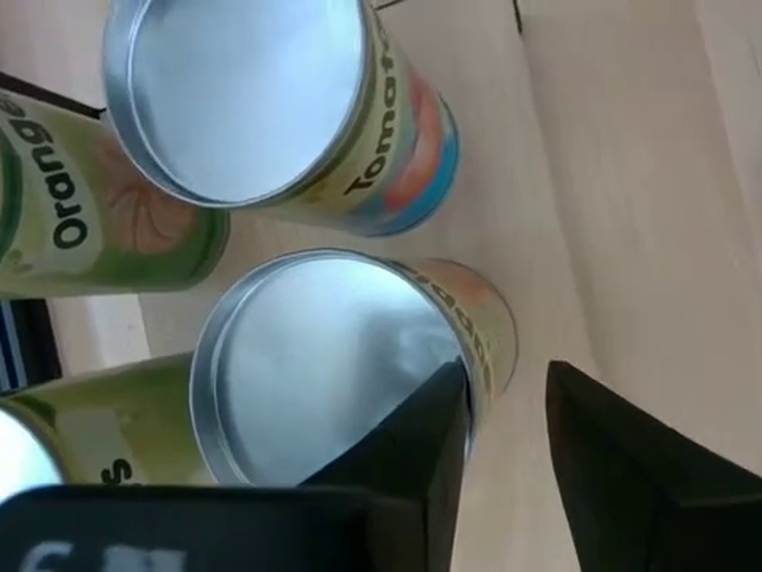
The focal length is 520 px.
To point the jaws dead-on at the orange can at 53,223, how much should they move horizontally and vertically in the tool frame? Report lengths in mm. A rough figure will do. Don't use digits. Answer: Left: one hundred twenty-six millimetres, up: twenty-four millimetres.
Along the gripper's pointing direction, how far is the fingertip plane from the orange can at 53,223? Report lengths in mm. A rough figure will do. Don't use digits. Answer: Forty-seven millimetres.
